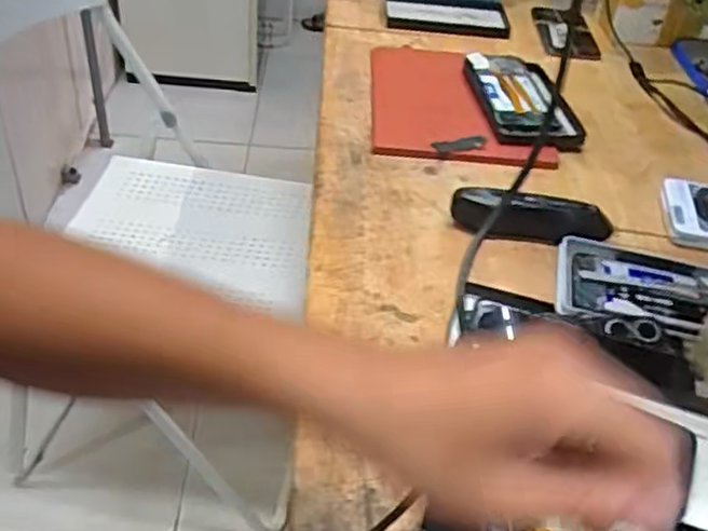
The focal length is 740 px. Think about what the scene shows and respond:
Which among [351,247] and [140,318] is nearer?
[140,318]

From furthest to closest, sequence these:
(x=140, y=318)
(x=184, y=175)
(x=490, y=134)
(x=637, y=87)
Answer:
(x=184, y=175) → (x=637, y=87) → (x=490, y=134) → (x=140, y=318)

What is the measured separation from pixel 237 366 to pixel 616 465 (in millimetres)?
159

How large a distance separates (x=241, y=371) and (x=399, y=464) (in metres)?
0.08

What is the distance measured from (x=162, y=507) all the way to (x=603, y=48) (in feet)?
3.14

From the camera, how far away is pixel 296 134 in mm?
1953

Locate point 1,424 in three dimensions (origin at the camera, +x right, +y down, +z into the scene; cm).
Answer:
(-58.4, 26.4, 122.7)

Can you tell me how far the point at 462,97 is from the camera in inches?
32.77

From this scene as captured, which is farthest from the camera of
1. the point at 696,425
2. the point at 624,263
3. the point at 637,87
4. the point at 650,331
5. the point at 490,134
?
the point at 637,87

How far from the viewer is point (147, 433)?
1220mm

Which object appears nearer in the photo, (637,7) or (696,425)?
(696,425)

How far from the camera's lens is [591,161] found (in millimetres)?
785

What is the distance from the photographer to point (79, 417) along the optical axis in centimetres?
123.7

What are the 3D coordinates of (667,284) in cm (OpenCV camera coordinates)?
(25.7, 1.5, 60.7)

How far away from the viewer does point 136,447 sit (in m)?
1.22

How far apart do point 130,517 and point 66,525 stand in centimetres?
9.3

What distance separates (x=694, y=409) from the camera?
1.655 feet

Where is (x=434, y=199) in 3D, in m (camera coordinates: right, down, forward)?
(0.076, -0.063, 0.699)

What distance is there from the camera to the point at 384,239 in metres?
0.66

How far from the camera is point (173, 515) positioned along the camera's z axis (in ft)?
3.83

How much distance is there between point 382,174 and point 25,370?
16.98 inches

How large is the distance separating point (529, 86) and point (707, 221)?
276 mm
